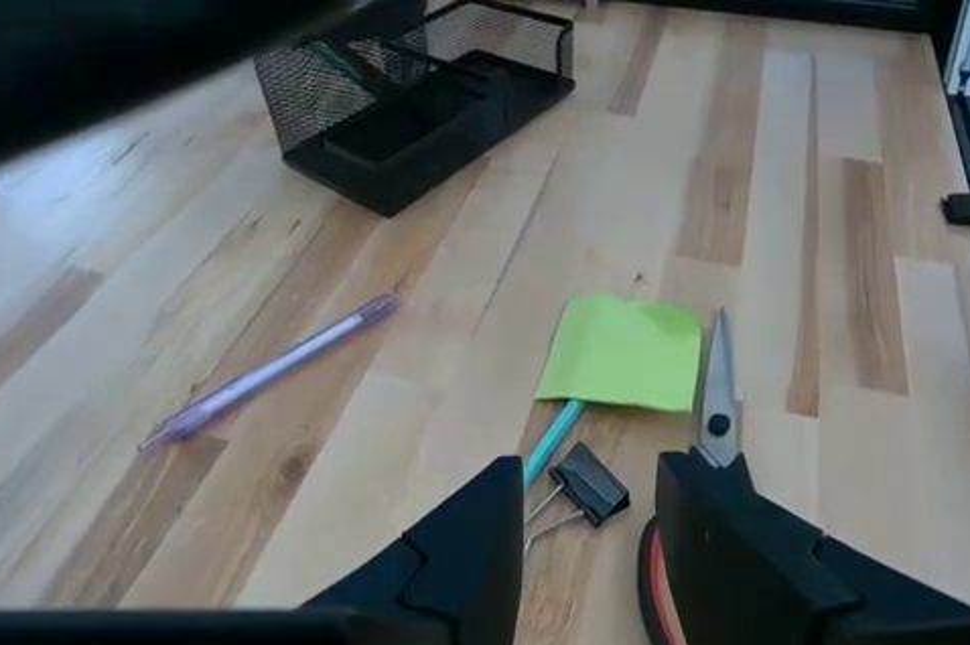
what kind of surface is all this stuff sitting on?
it's a light wood surface with a plank pattern.
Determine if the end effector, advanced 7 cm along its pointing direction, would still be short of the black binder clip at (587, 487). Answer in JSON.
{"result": true}
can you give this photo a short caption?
gripper above scattered office supplies
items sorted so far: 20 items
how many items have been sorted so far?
20 items have been sorted so far.
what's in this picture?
a robot gripper is over a wooden surface with a purple pen, a green sticky note, a teal stick-like item, a black binder clip, scissors and a black mesh organizer.
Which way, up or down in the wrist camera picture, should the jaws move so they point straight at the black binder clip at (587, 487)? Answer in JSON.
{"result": "down"}
